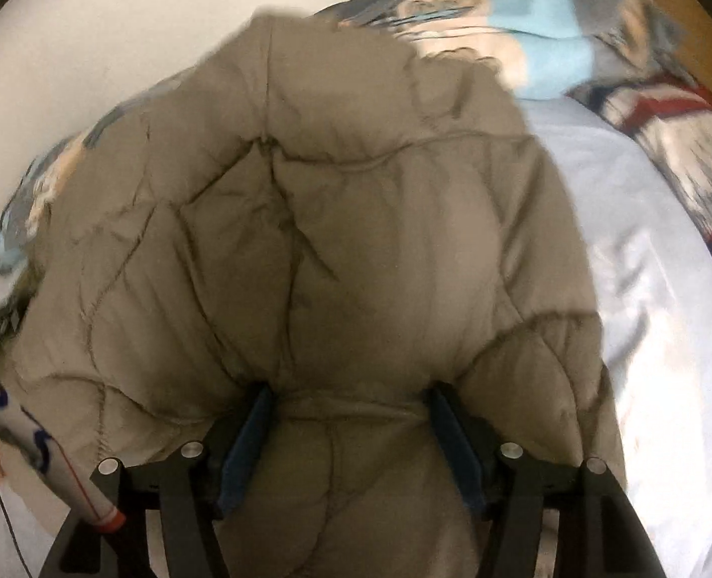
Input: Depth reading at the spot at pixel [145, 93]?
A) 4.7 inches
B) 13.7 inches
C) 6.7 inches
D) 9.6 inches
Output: B)
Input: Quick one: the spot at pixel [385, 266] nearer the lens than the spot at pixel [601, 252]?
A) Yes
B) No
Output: A)
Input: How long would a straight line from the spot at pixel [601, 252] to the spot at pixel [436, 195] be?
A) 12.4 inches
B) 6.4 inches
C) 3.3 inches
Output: B)
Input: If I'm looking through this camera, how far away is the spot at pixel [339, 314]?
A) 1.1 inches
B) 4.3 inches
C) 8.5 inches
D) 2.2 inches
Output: B)
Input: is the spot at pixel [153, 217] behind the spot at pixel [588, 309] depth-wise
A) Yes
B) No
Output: A)
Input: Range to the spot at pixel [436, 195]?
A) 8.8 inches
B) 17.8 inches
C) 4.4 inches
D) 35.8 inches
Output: C)
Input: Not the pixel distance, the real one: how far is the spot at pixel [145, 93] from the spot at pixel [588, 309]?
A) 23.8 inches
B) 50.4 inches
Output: A)
